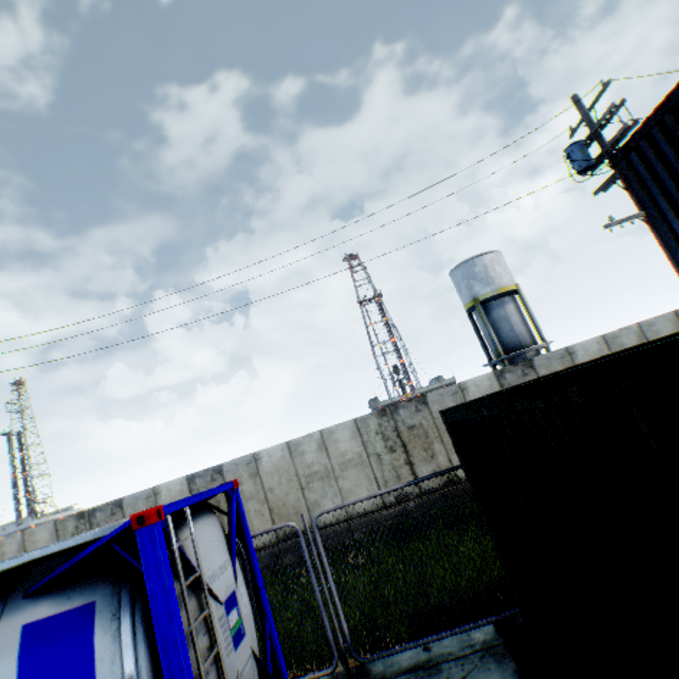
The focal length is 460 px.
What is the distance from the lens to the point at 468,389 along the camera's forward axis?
15.9 metres

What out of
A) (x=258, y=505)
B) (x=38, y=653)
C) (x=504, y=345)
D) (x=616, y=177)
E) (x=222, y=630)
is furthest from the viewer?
(x=504, y=345)

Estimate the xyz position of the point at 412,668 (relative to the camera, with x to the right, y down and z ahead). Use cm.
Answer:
(92, 438, 659)

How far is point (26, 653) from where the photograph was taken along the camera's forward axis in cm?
416

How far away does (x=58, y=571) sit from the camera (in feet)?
14.5

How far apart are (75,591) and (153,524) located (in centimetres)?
114

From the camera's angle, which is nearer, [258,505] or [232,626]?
[232,626]

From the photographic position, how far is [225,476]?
1569 cm

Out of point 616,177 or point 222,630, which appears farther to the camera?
point 616,177

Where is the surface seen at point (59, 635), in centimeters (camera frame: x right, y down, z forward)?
(-259, 272, 420)

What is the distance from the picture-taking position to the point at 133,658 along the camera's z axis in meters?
4.06

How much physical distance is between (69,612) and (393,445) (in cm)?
1216

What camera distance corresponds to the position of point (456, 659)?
6466mm

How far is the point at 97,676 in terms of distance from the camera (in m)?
4.03

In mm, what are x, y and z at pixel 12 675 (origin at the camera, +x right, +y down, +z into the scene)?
(-2967, 3024, 4103)

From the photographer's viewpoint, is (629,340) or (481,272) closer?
(629,340)

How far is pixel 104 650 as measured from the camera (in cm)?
410

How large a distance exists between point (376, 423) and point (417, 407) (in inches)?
58.6

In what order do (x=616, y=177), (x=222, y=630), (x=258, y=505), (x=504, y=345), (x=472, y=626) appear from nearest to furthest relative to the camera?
(x=222, y=630) < (x=472, y=626) < (x=616, y=177) < (x=258, y=505) < (x=504, y=345)

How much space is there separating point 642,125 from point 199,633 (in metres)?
8.84

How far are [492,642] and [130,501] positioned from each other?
42.8 feet

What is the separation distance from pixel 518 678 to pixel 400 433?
10062 millimetres

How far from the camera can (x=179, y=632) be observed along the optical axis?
4.07 m
